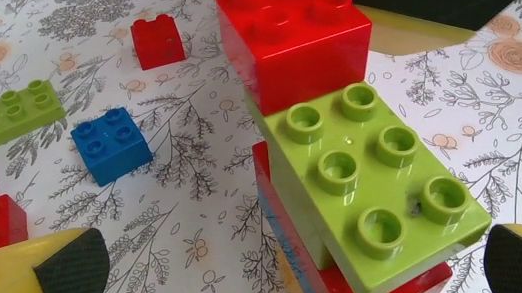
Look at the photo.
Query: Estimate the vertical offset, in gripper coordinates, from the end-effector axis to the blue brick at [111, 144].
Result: down: 3.9cm
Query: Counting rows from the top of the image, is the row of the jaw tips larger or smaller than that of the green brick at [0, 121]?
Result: larger
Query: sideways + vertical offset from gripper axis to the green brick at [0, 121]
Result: left: 17.6cm / down: 4.0cm
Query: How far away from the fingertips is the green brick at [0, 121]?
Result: 22.5cm
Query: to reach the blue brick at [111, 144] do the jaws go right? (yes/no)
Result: no
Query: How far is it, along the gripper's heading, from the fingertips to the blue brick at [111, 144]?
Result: 10.7cm
